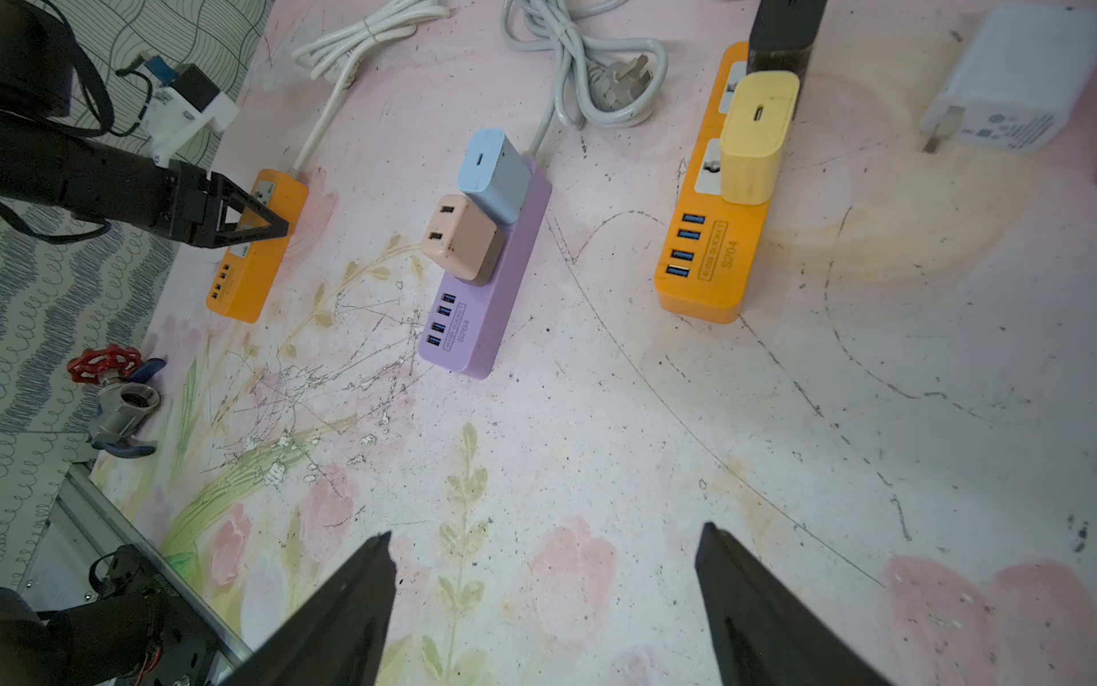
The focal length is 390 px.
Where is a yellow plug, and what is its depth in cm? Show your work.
Pixel: (763, 103)
Edges: (722, 128), (784, 143)
Size in the image = √((784 - 722)² + (143 - 128)²) = 64 px
Real size ≈ 2.9 cm
Distance = focal length · real size / size in the image = 390 · 2.9 / 64 = 17.7 cm
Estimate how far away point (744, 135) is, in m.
0.184
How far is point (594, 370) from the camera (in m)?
0.267
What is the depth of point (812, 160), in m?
0.238
